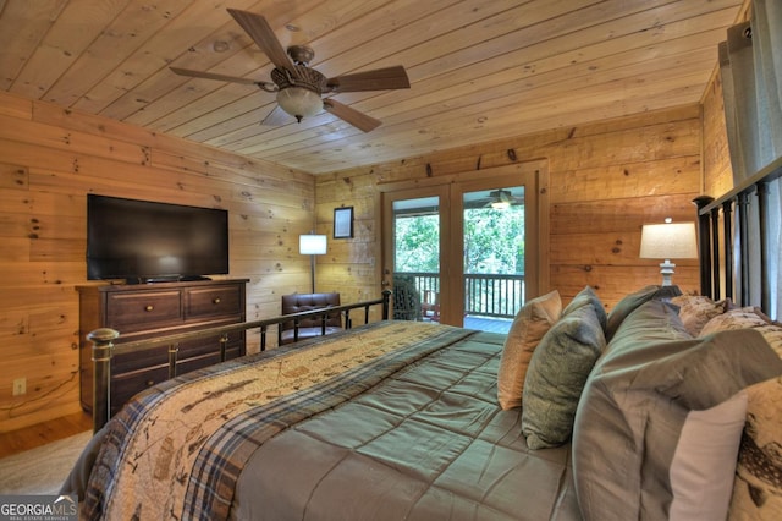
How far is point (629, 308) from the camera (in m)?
1.454
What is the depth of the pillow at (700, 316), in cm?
117.7
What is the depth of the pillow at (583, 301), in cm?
147.3
